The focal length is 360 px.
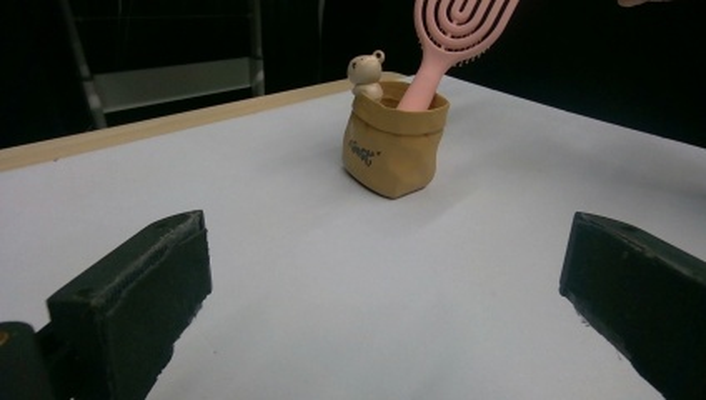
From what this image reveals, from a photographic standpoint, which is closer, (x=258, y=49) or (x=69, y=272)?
(x=69, y=272)

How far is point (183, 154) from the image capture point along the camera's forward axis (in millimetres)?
336

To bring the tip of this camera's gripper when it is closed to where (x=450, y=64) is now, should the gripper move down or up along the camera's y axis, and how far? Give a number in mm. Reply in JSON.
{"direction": "up", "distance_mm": 115}

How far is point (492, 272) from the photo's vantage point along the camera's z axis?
245 mm

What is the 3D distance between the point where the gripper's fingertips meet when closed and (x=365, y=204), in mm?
183

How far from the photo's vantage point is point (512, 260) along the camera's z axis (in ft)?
0.84

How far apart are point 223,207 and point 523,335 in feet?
0.72

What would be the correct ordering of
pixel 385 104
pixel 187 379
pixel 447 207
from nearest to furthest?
pixel 187 379
pixel 447 207
pixel 385 104

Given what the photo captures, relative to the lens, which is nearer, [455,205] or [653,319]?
[653,319]

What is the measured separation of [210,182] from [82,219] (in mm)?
91

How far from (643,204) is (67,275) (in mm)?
466

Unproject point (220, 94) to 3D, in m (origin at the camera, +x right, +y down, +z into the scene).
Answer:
(-0.661, -0.527, 1.800)

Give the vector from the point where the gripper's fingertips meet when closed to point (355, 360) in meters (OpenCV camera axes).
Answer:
(-0.008, 0.073, 0.068)

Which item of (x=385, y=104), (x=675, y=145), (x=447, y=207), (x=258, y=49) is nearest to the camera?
(x=447, y=207)

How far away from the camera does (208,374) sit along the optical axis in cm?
16.8

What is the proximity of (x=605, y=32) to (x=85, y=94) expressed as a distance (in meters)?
1.60

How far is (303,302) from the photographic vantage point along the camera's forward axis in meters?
0.21

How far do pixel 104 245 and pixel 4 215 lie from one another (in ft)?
0.26

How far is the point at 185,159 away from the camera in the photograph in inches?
12.93

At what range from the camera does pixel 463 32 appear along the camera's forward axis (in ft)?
0.91

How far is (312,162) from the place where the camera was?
13.60 inches

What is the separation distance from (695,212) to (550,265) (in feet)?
0.67

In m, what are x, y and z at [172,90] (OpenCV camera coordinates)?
(-0.812, -0.490, 1.618)

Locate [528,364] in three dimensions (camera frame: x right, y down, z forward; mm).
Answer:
(93, 87, 190)

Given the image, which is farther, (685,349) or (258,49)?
(258,49)

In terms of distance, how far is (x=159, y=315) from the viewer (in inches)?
2.67

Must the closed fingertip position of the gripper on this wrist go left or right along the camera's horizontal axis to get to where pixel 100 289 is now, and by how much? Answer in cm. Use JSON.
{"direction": "left", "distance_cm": 4.9}
